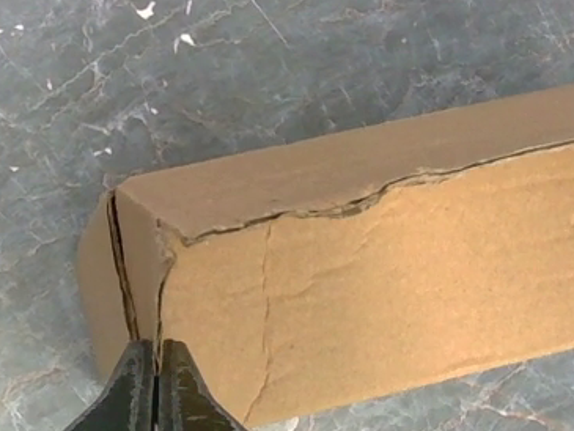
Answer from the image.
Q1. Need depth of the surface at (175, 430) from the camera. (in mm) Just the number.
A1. 91

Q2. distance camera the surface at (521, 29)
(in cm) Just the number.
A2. 42.7

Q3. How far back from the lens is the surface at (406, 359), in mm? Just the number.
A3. 180

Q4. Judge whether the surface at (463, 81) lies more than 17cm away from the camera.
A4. Yes

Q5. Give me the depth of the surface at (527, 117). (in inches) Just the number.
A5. 8.4

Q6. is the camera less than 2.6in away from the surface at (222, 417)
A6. No

